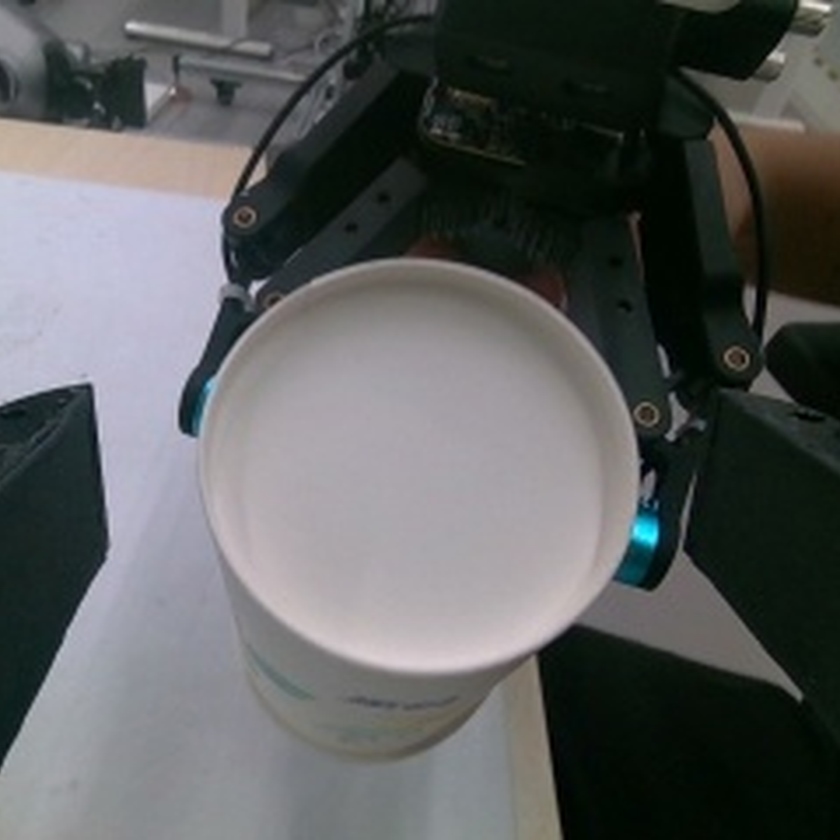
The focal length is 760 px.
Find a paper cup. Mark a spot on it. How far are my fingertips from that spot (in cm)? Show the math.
Where the fingertips would meet: at (394, 469), depth ≈ 11.4 cm
Paper cup: at (418, 449), depth ≈ 8.9 cm
Forward = object depth − fingertip depth = 8.9 − 11.4 = -2.5 cm
Right of the fingertips ≈ 0.1 cm
Down from the fingertips ≈ -0.4 cm
Straight-line distance = √(forward² + right² + down²) = √((-2.5)² + 0.1² + (-0.4)²) = 2.5 cm
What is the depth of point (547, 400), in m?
0.091
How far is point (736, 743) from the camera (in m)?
0.351
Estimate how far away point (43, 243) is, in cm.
39.8
